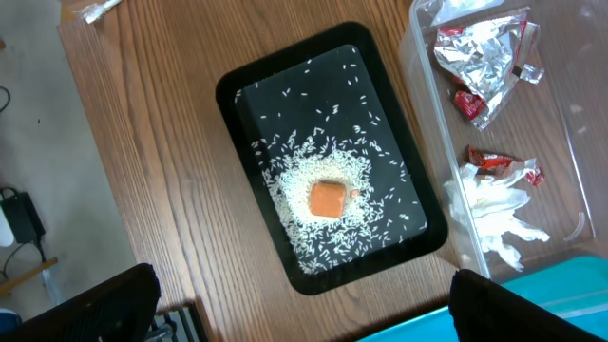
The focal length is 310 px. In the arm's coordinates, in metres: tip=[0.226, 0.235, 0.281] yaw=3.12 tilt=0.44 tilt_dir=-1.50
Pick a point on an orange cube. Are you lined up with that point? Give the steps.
Orange cube: pixel (328, 194)
Where the gripper would land: (314, 197)
Error right in the picture ≈ 0.016 m
Error up in the picture ≈ 0.004 m
Picture right, in the arm's axes = (cos(yaw), sin(yaw)) = (cos(3.12), sin(3.12)) = (-1.000, 0.022)
Picture up, in the arm's axes = (-sin(yaw), cos(yaw)) = (-0.022, -1.000)
Move = error right × picture right + error up × picture up = 0.016 × (-1.000, 0.022) + 0.004 × (-0.022, -1.000) = (-0.016, -0.004) m
Target = tip + move = (0.226, 0.235) + (-0.016, -0.004) = (0.210, 0.231) m
Distance to move = √((-0.016)² + (-0.004)²) = 0.016 m
Lined up (within 0.02 m)? 0.016 < 0.02, so yes
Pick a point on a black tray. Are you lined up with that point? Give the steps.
Black tray: pixel (349, 34)
Where the gripper would land: (314, 197)
Error right in the picture ≈ 0.040 m
Error up in the picture ≈ 0.193 m
Picture right, in the arm's axes = (cos(yaw), sin(yaw)) = (cos(3.12), sin(3.12)) = (-1.000, 0.022)
Picture up, in the arm's axes = (-sin(yaw), cos(yaw)) = (-0.022, -1.000)
Move = error right × picture right + error up × picture up = 0.040 × (-1.000, 0.022) + 0.193 × (-0.022, -1.000) = (-0.044, -0.192) m
Target = tip + move = (0.226, 0.235) + (-0.044, -0.192) = (0.182, 0.043) m
Distance to move = √((-0.044)² + (-0.192)²) = 0.197 m
Lined up (within 0.02 m)? 0.197 ≥ 0.02, so no
